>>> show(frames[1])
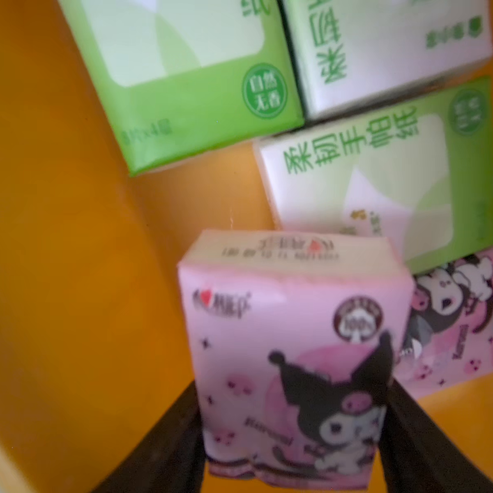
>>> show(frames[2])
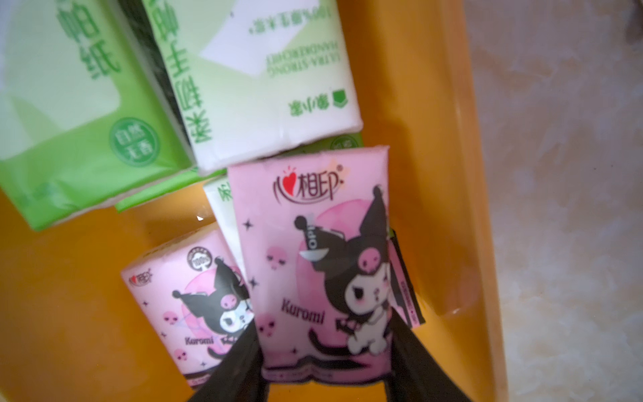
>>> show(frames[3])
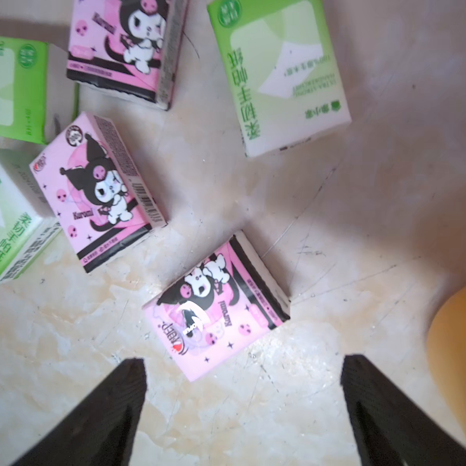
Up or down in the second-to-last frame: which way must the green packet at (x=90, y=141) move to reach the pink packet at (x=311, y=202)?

down

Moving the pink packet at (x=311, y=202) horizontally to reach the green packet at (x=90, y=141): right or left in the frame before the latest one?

left

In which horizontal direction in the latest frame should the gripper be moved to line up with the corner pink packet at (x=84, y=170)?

left

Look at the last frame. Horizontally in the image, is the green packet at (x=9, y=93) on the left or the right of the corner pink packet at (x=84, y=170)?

left

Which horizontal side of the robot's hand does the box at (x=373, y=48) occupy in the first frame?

right

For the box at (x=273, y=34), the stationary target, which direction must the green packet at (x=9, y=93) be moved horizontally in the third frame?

right

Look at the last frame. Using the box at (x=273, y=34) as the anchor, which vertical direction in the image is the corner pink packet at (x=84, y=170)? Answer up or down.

down

